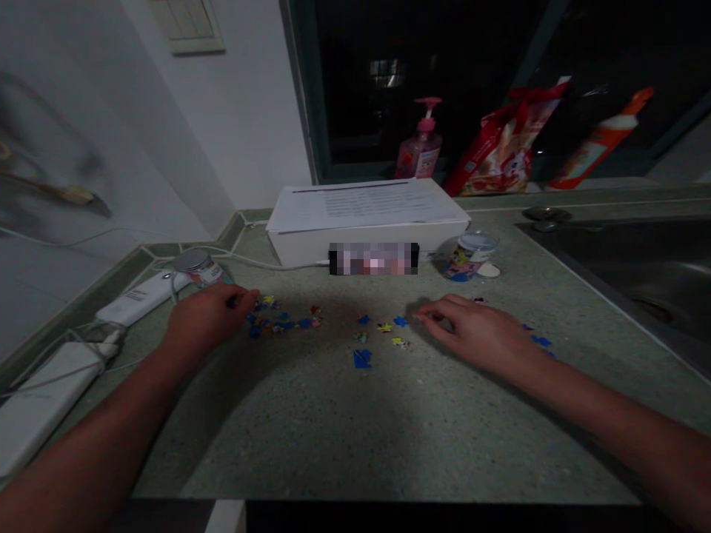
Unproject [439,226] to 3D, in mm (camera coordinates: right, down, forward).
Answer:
(155, -99, 445)

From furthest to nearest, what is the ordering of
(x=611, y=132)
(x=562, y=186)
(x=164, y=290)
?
(x=562, y=186), (x=611, y=132), (x=164, y=290)

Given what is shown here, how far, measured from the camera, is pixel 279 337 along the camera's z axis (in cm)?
34.4

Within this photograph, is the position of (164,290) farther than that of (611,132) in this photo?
No

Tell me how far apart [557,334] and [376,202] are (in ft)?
1.285

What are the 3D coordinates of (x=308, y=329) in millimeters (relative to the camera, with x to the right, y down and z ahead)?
(-76, 132, 359)

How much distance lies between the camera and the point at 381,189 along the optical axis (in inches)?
19.38

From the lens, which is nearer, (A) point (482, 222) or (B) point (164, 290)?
(B) point (164, 290)

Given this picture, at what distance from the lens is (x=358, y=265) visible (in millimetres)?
439

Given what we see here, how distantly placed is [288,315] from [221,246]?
10.87 inches

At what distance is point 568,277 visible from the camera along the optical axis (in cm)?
45.0

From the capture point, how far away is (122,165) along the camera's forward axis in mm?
321

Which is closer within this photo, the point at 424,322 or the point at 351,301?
the point at 424,322

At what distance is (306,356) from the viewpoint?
1.067 feet

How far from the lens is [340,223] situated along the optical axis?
39.8 cm

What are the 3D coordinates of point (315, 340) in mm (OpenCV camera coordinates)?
(-61, 148, 344)

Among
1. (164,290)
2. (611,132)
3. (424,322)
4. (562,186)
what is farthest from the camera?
(562,186)

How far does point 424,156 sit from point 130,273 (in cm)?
72.7

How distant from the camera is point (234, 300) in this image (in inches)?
11.48

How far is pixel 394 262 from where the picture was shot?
17.50 inches

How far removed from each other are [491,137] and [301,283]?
575 mm

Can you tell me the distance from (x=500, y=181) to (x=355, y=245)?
0.402 m

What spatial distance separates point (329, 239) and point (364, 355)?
26.1 centimetres
